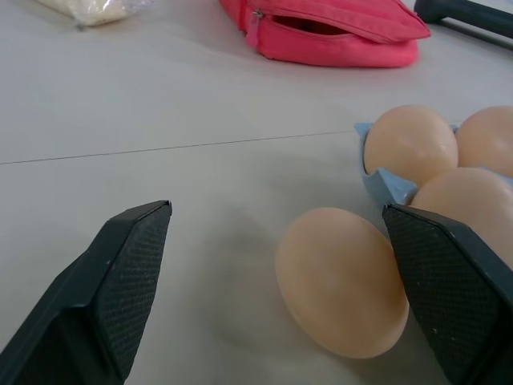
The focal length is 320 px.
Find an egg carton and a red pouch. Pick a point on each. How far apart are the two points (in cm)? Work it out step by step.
Egg carton: at (387, 188), depth ≈ 12.8 cm
Red pouch: at (321, 32), depth ≈ 26.6 cm
Difference in the image plane ≈ 13.5 cm
Depth difference = 26.6 − 12.8 = 13.8 cm
Total distance = √(difference in the image plane² + depth difference²) = √(13.5² + 13.8²) = 19.3 cm
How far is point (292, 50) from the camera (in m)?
0.272
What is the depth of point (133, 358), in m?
0.071
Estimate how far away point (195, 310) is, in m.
0.108
